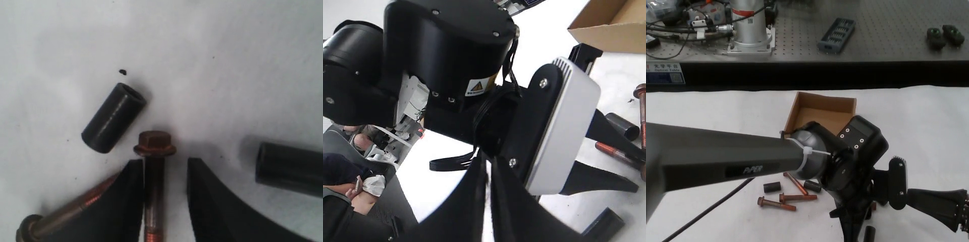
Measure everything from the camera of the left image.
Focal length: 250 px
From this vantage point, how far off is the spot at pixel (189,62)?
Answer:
0.118 metres
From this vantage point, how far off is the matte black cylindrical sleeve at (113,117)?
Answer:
0.114 metres
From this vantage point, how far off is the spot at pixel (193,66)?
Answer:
0.118 metres
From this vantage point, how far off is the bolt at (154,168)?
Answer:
0.114 metres
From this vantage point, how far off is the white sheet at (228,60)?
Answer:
0.114 metres
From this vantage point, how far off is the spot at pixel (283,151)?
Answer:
0.099 metres
